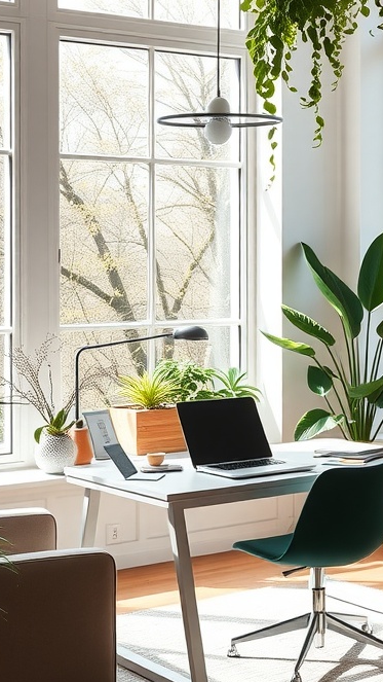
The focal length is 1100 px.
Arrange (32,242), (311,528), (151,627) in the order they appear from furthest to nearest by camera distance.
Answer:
(32,242) > (151,627) > (311,528)

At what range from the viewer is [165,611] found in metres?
4.70

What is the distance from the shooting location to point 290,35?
390cm

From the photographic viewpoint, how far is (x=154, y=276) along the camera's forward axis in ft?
18.8

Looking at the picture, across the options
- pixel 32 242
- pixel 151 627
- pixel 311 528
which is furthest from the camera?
pixel 32 242

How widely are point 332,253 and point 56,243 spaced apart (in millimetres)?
1611

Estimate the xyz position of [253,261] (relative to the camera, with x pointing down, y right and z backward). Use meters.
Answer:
(-0.43, 0.34, -6.04)

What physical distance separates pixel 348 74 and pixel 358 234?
2.89 feet

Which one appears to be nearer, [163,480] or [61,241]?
[163,480]

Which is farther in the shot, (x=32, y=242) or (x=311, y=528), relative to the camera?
(x=32, y=242)

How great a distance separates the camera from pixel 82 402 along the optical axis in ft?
18.1

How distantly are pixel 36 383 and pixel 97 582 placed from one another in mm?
1916

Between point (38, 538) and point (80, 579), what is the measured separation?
0.68 metres

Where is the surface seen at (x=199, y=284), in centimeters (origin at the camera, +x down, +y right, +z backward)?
(-30, 4, -591)

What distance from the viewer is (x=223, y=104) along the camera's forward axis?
3940 mm

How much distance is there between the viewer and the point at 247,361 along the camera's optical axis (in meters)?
6.05

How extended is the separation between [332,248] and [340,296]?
619 millimetres

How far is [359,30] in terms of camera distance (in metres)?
5.88

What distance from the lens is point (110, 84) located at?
5.55 m

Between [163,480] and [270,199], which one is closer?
[163,480]

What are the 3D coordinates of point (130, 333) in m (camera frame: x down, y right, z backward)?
(-0.04, -0.31, -5.65)

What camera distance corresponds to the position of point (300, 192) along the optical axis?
5.92 m

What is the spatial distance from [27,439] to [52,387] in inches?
10.9
